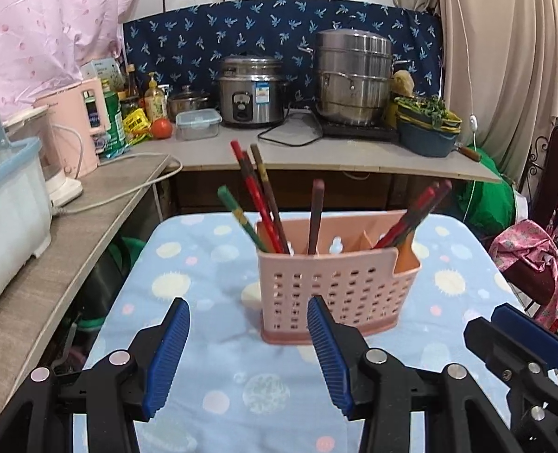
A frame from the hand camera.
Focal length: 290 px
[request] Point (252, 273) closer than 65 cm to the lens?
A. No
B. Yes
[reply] B. Yes
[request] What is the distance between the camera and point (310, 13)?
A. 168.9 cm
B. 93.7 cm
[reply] B. 93.7 cm
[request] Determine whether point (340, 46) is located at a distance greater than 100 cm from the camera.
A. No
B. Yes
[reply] A. No
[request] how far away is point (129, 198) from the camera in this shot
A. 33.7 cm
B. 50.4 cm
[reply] B. 50.4 cm
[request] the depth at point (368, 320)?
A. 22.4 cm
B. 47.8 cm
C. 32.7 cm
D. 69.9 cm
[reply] C. 32.7 cm
